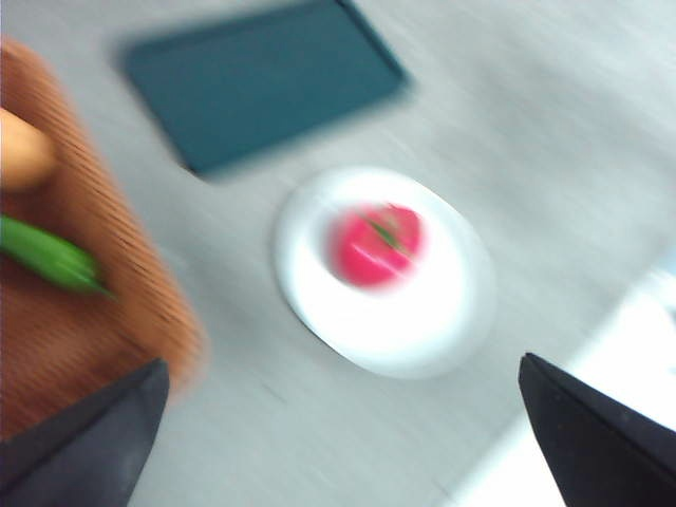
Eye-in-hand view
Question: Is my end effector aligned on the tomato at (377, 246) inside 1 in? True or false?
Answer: False

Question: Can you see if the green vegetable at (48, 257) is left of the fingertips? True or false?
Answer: True

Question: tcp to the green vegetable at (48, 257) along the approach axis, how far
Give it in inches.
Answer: 7.4

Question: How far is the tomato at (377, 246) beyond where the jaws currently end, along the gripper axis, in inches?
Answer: 10.0

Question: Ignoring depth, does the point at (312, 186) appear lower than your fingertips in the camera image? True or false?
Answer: False

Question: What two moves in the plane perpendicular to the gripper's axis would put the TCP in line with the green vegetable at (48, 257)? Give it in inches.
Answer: 7.7 left; 1.6 down

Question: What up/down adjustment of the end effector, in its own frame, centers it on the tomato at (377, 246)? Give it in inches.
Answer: 2.3 down

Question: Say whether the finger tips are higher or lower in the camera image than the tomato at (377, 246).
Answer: Lower

